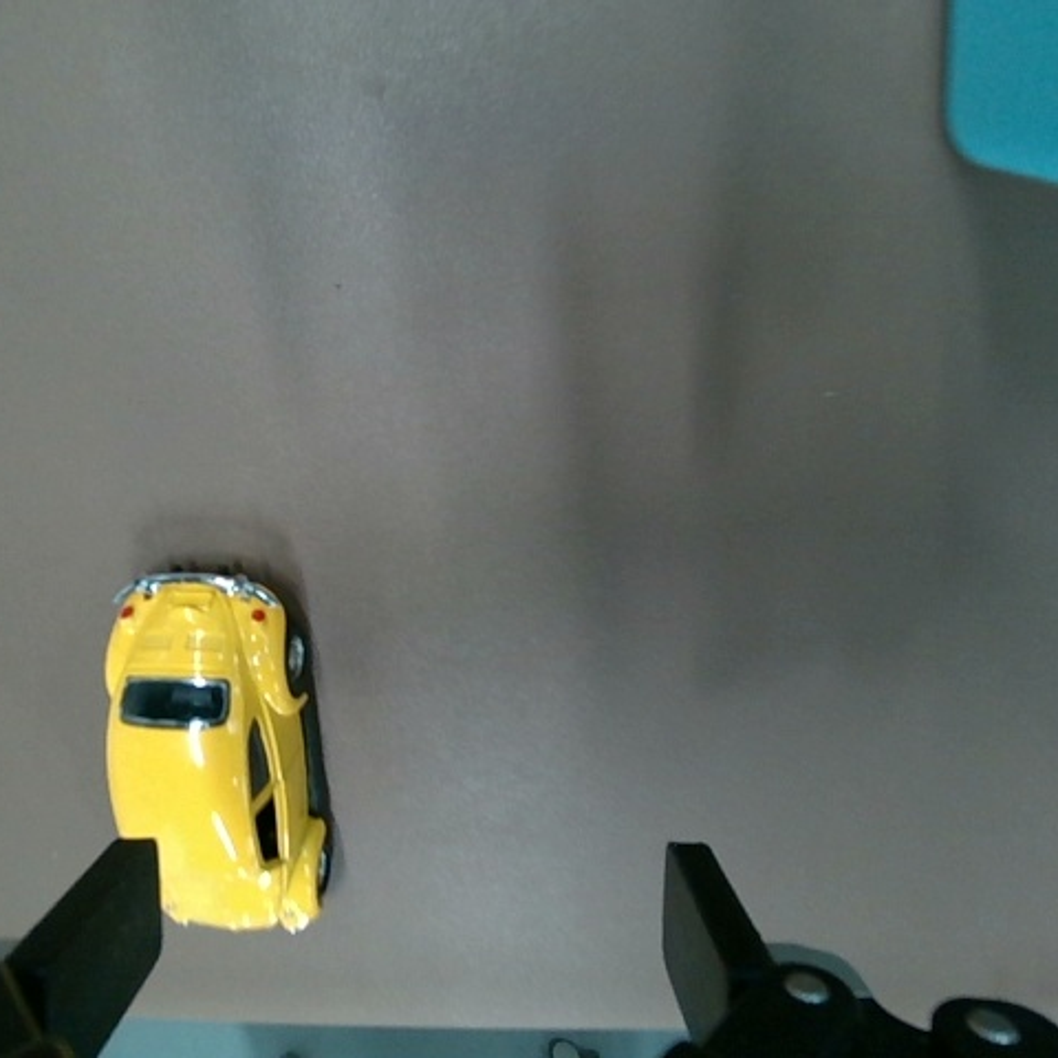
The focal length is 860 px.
From the image, the width of the yellow beetle car seen at (214,772) is estimated at 5.4 cm.
At its longest, the yellow beetle car seen at (214,772) measures roughly 9.3 cm.
The depth of the yellow beetle car seen at (214,772) is 19.6 cm.
